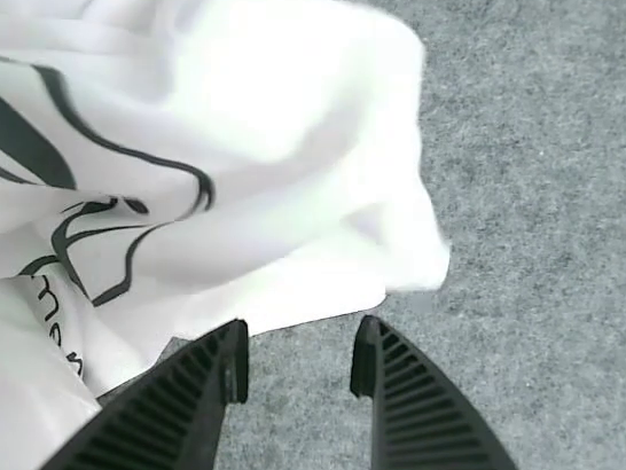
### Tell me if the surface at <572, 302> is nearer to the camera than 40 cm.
yes

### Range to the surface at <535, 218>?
~19.8 cm

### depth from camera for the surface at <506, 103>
~20.0 cm

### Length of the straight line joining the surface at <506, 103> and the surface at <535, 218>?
~4.6 cm

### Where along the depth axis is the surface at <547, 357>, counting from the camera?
~19.4 cm

